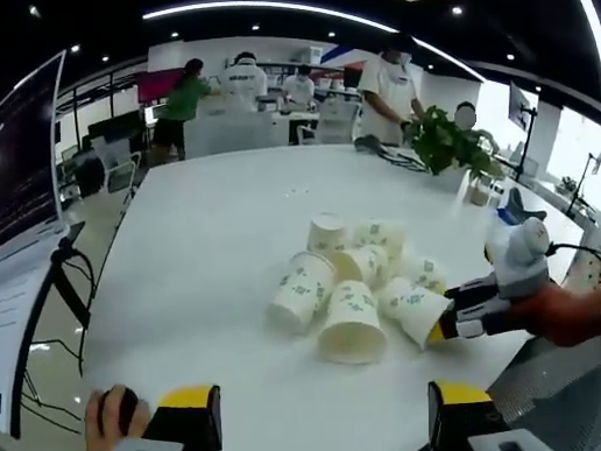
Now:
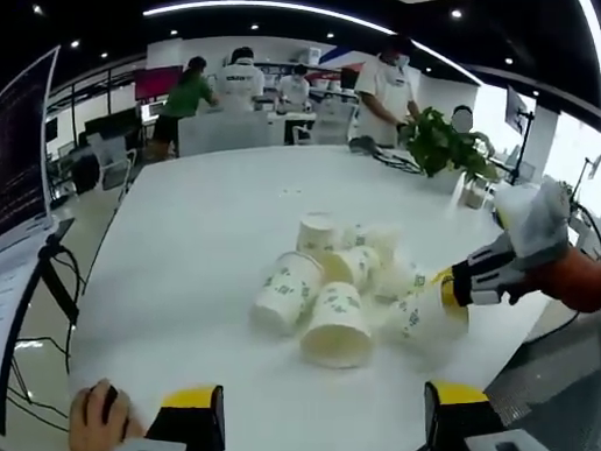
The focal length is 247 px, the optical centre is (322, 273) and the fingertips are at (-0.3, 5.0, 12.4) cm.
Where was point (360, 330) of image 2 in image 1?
[377, 327]
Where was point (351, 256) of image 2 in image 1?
[360, 255]
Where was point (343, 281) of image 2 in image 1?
[354, 279]
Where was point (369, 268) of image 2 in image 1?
[378, 266]
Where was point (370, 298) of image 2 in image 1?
[381, 295]
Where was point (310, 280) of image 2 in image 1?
[324, 280]
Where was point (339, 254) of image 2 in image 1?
[349, 253]
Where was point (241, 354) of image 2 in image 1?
[256, 354]
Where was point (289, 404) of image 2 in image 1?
[304, 402]
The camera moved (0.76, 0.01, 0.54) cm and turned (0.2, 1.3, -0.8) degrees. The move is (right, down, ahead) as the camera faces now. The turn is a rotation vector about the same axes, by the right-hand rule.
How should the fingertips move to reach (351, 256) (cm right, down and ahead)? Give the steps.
Same point in image 1: (360, 255)
Lens distortion: small
Without the rotation = (360, 255) rotated by (-0.2, -1.3, 0.8) degrees = (355, 256)
Parallax in x = 355 - 351 = 4 px, too small to triangulate
Estimated depth ~ 32.1 cm
Right of the camera = (x - centre x) * depth / focal length = (351 - 322) * 32.1 / 247 = 3.8 cm
Down from the camera = (y - centre y) * depth / focal length = (256 - 273) * 32.1 / 247 = -2.2 cm
From the fingertips = (right, down, depth) - fingertips = (3.8, -2.2, 32.1) - (-0.3, 5.0, 12.4) = (4.1, -7.2, 19.7) cm
Between the fingers? no
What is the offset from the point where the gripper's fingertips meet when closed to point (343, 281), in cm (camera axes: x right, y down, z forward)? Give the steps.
Same point in image 1: (354, 279)
Lens distortion: small
Without the rotation = (354, 279) rotated by (-0.2, -1.3, 0.8) degrees = (348, 280)
Parallax in x = 348 - 343 = 5 px, too small to triangulate
Estimated depth ~ 30.9 cm
Right of the camera = (x - centre x) * depth / focal length = (343 - 322) * 30.9 / 247 = 2.6 cm
Down from the camera = (y - centre y) * depth / focal length = (281 - 273) * 30.9 / 247 = 1.0 cm
From the fingertips = (right, down, depth) - fingertips = (2.6, 1.0, 30.9) - (-0.3, 5.0, 12.4) = (2.9, -4.0, 18.5) cm
Between the fingers? no
